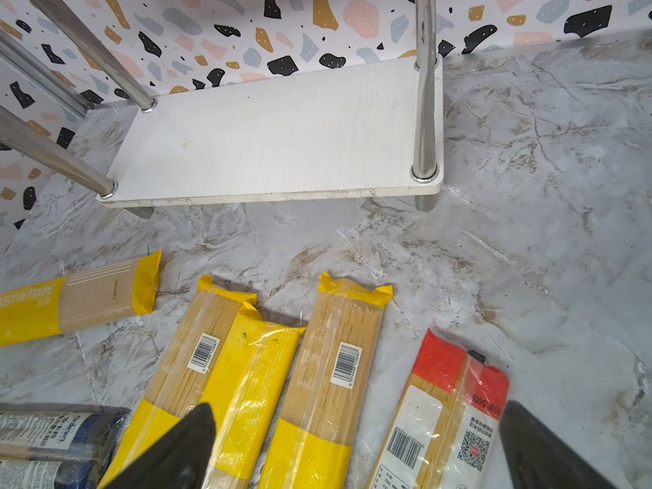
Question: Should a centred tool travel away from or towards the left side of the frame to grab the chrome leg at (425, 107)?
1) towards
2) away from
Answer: 2) away from

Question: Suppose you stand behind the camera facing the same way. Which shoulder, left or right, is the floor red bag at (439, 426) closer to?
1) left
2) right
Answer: 2) right

